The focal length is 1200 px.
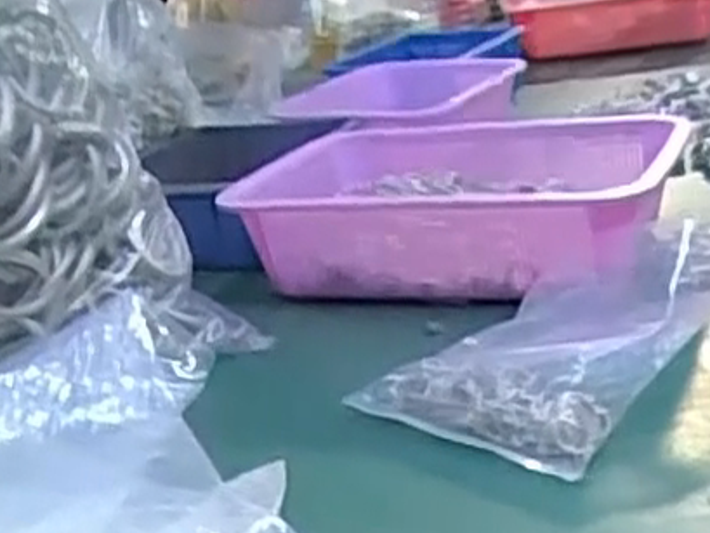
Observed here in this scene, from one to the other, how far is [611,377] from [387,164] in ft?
1.377

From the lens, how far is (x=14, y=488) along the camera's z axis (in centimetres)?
61.5

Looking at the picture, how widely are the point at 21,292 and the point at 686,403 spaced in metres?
0.384

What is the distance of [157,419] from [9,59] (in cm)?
22.3

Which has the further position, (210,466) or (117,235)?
(117,235)

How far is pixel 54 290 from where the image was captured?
0.711m

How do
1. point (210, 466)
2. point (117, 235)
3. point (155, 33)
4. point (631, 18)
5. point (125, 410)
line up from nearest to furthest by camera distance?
point (210, 466)
point (125, 410)
point (117, 235)
point (155, 33)
point (631, 18)

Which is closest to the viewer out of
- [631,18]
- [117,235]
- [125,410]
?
[125,410]

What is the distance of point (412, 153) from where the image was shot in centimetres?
99.6

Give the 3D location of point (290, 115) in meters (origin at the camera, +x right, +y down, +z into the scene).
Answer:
(-0.063, -0.149, 1.174)

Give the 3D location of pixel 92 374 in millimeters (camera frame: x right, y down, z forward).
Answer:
(-150, 62, 683)

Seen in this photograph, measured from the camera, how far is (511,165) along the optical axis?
3.149 feet

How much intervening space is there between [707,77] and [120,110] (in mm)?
593

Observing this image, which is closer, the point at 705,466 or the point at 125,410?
the point at 705,466

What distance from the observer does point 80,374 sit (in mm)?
679

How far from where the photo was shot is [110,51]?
114.7 cm

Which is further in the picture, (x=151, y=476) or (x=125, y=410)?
(x=125, y=410)

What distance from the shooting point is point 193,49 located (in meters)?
1.336

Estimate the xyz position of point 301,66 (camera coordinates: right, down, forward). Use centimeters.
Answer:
(-8.8, -32.6, 194.7)

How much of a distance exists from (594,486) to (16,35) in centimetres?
40.6

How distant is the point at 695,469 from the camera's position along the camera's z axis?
555mm

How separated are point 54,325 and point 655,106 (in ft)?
2.488

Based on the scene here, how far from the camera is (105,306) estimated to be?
73.9 centimetres
